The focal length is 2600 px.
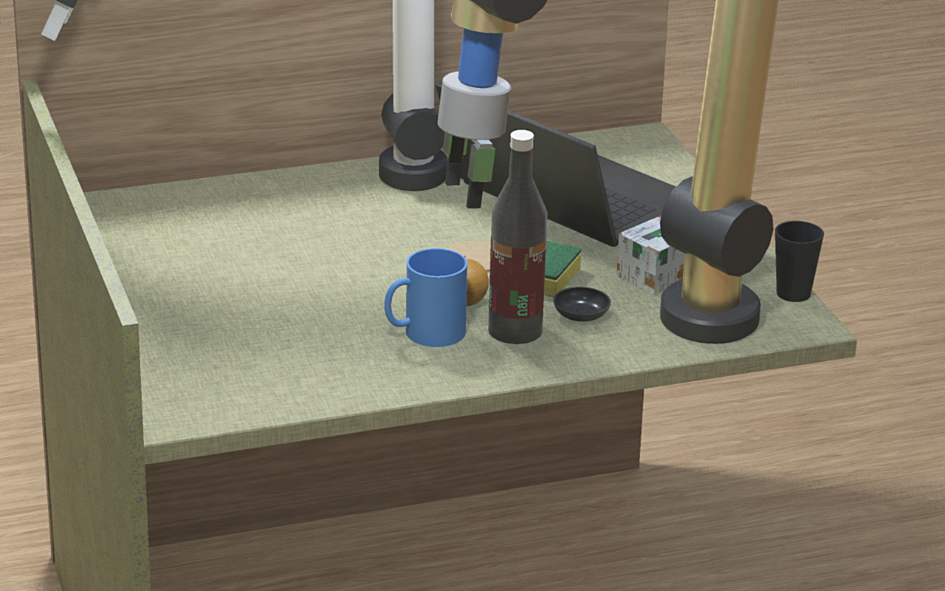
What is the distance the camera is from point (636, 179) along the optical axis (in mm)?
4013

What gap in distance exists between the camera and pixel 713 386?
4.843m

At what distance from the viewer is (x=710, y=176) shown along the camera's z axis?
351.8cm

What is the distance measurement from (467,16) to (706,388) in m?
1.888

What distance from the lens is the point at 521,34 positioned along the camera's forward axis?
13.469ft

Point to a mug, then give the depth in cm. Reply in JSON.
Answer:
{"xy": [433, 298], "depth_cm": 353.9}

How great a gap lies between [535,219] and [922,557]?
4.015 ft

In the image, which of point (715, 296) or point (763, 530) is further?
point (763, 530)

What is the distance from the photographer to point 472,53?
122.19 inches

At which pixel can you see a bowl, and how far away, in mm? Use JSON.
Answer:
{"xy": [582, 303], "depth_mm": 3682}

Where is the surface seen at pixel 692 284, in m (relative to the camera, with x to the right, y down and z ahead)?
(0.305, -0.016, 3.598)

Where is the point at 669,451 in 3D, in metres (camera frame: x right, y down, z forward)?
(0.351, 0.279, 4.642)

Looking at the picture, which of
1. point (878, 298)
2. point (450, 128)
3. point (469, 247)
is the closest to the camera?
point (450, 128)

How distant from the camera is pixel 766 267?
380.0 centimetres

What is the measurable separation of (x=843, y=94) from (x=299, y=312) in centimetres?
263.6

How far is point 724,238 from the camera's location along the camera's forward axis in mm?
3511

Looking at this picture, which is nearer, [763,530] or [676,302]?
[676,302]

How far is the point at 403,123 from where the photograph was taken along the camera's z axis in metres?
3.933

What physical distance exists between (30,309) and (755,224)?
6.376 feet
